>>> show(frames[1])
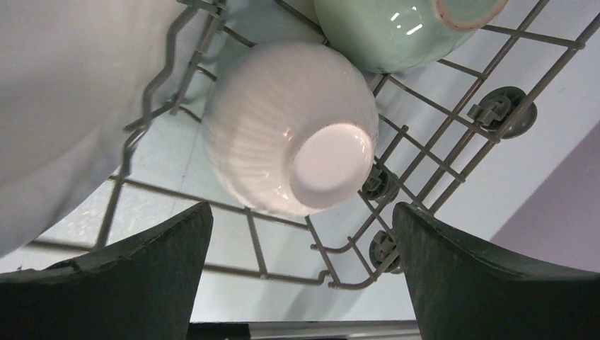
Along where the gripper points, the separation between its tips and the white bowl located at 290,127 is 1.2 inches.
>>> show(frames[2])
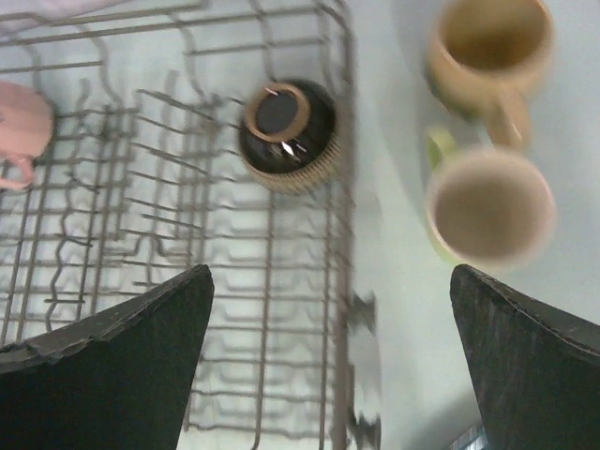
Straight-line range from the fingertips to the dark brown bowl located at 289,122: 8.7 inches.
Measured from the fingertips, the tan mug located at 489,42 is 11.2 inches away.
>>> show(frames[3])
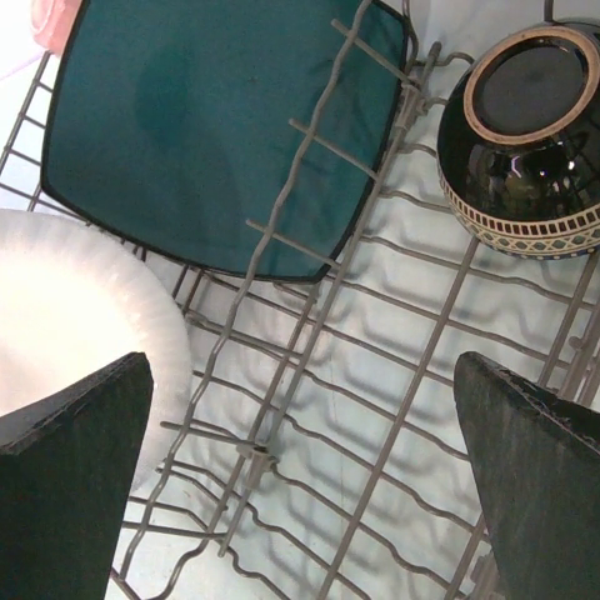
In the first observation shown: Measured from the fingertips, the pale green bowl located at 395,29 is 3.8 inches away.
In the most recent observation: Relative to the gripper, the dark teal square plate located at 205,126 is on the left.
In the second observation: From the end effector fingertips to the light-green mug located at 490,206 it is 7.6 inches.
